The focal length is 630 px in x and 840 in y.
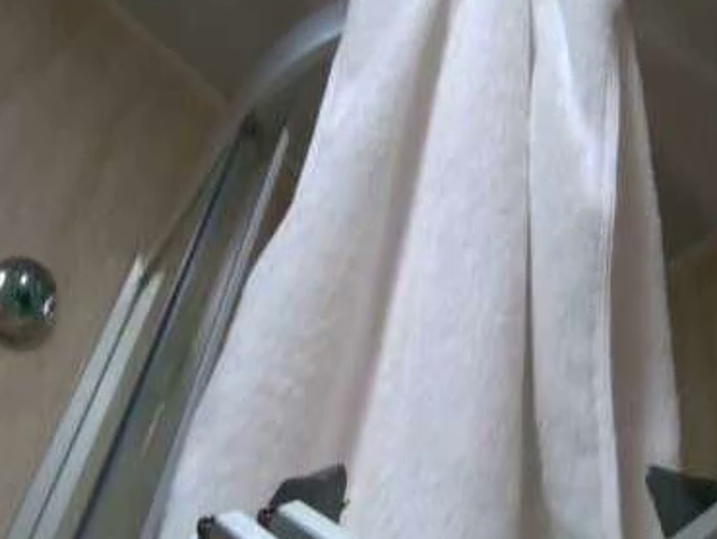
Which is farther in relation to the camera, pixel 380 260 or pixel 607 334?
pixel 380 260

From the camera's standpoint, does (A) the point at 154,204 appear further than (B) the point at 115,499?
Yes

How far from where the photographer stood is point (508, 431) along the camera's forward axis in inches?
11.29

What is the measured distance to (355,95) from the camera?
50.8 cm

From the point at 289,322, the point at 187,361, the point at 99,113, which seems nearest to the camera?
the point at 289,322

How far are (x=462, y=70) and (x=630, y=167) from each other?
152 mm

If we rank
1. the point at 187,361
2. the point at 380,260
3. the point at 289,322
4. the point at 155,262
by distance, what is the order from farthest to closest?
the point at 155,262, the point at 187,361, the point at 380,260, the point at 289,322

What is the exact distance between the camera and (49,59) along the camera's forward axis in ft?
3.763

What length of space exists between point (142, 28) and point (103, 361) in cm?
50.7

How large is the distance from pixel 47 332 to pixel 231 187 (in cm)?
41.3

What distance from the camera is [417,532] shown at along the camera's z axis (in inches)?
10.85

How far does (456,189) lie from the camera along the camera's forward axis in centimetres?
40.2

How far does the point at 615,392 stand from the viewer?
0.286 metres

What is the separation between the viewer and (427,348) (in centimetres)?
33.8

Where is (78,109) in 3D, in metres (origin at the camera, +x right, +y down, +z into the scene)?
(-0.462, -0.201, 1.150)

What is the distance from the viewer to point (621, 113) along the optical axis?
39.6 cm

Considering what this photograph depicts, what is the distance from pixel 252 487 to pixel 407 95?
26.7cm

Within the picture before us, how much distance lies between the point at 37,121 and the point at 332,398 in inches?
36.75

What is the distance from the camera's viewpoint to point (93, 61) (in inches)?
47.00

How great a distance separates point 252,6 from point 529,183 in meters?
0.884

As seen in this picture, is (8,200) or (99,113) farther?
(99,113)

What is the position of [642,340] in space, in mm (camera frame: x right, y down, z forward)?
(153, 29, 320)

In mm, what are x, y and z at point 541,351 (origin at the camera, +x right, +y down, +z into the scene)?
(93, 32, 310)
